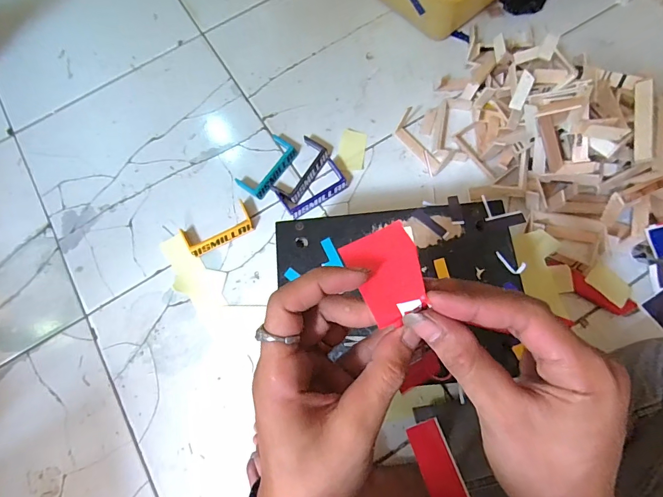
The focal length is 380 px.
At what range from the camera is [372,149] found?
640mm

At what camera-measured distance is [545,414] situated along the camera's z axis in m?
0.18

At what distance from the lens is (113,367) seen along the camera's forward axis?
55.8 cm

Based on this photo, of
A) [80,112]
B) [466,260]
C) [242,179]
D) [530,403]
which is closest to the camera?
[530,403]

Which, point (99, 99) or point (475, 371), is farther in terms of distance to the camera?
point (99, 99)

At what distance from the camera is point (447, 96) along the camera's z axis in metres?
0.65

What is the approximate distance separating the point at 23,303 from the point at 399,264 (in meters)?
0.66

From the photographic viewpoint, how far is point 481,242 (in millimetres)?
449

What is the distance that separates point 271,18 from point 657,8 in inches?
27.40

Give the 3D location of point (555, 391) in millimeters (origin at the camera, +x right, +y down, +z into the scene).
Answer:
(107, 68, 182)

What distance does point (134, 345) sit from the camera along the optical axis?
56.7 cm

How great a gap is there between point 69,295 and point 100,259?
0.07 metres

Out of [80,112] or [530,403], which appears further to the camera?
[80,112]

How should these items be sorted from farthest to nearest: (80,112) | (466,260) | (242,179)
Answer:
1. (80,112)
2. (242,179)
3. (466,260)

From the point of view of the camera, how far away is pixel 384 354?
8.03 inches

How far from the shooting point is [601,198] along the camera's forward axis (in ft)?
1.88

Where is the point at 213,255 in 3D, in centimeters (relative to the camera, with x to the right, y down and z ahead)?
(-18.4, 1.1, 59.9)

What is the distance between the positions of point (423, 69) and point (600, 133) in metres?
0.31

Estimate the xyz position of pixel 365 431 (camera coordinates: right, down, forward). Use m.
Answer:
(0.017, 0.091, 0.192)

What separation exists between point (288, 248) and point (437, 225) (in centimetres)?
18.0

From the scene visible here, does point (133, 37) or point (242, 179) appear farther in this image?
point (133, 37)

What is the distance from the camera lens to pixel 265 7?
757mm

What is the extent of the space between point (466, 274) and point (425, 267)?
1.83 inches
